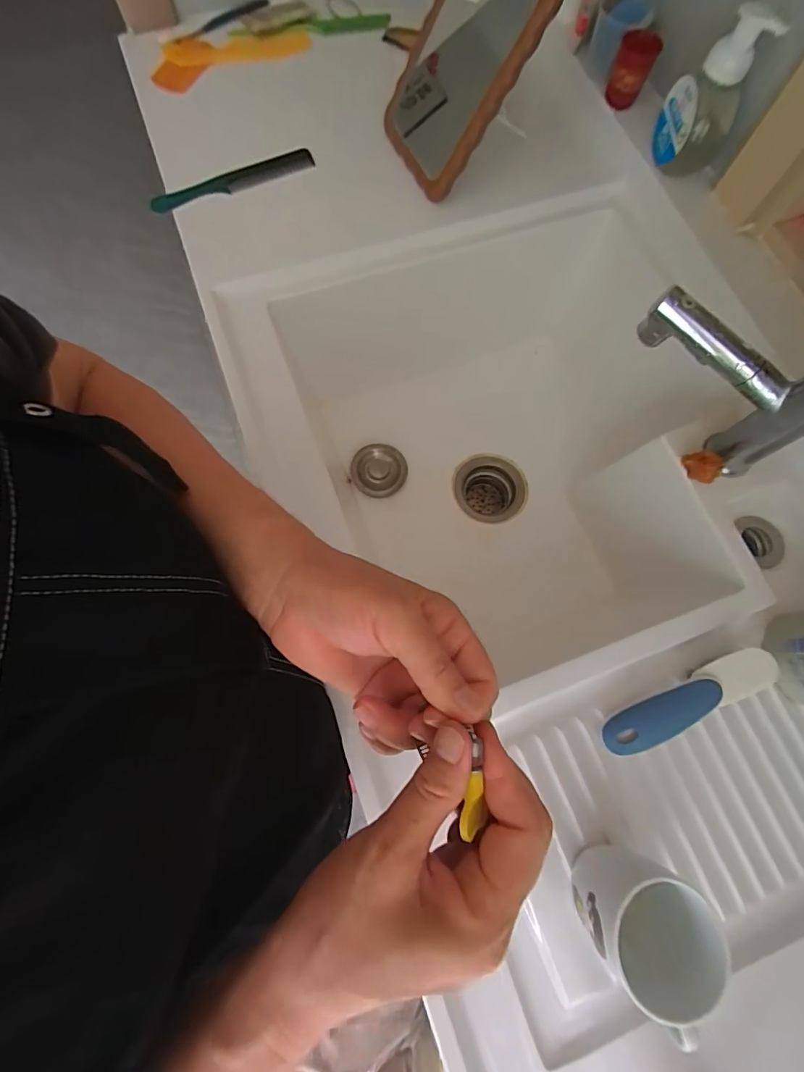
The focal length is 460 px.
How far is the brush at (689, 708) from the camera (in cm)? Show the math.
Edge pixels: (604, 746), (773, 657)
Physical size across the line of sight ≈ 17.6 cm
Size in pixels = √((773 − 604)² + (746 − 657)²) = 191 px
Distance = focal length × physical size / size in pixels = 460 × 17.6 / 191 = 42.4 cm
